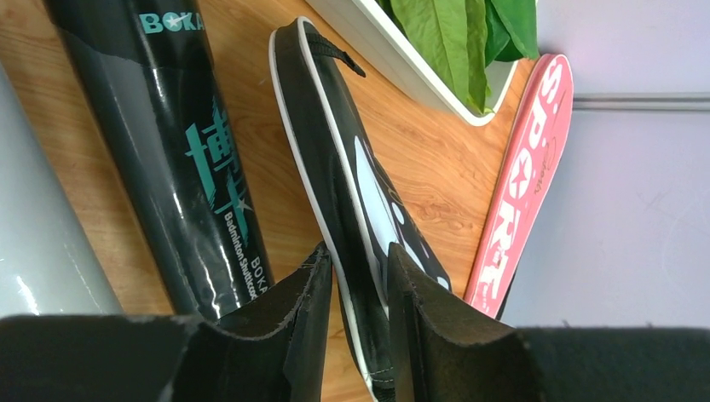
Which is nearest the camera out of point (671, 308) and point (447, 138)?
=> point (447, 138)
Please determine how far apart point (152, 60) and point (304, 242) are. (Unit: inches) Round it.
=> 8 inches
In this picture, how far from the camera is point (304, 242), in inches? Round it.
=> 13 inches
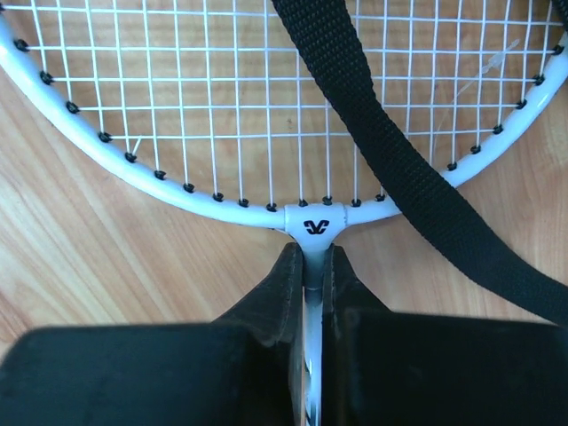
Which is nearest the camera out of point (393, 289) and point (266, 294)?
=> point (266, 294)
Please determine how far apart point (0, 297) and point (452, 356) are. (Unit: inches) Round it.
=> 7 inches
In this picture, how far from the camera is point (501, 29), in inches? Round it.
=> 5 inches
